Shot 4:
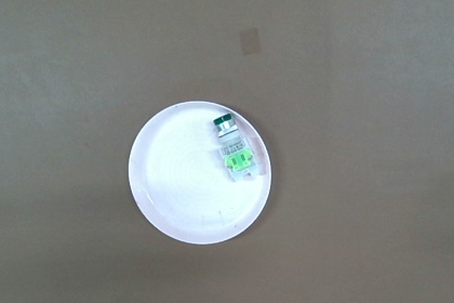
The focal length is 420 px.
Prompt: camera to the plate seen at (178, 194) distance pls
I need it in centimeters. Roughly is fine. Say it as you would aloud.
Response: fifty-six centimetres

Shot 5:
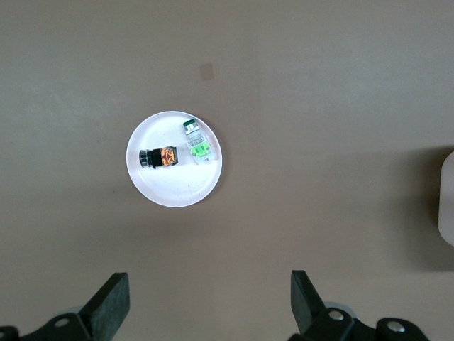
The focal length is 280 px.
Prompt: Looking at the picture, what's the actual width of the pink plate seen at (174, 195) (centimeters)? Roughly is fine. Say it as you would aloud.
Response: nineteen centimetres

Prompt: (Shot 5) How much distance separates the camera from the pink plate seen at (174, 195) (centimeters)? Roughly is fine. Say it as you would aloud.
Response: fifty-five centimetres

